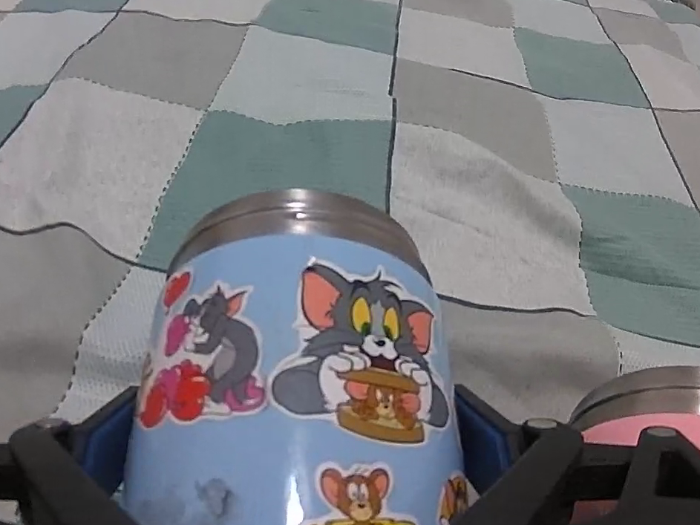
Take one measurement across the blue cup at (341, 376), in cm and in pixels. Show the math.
Actual span ≈ 6.4 cm
Edge pixels: (142, 376), (450, 376)
Span in the image = 450 − 142 = 308 px
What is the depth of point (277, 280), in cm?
10.8
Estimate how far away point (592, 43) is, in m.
0.406
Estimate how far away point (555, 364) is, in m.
0.191
